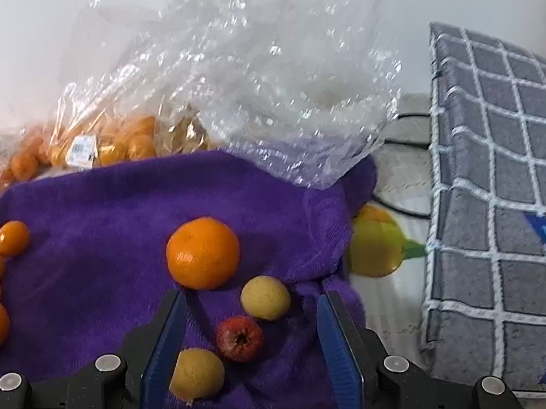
Question: If the items were numbered upward starting from the bottom of the picture, which of the small red fruit at column 240, row 337 or the larger orange at column 203, row 252 gets the larger number?
Answer: the larger orange

Question: To slip past the purple towel at column 113, row 212 without contact, should the gripper travel along the left or right part of the frame?
Answer: right

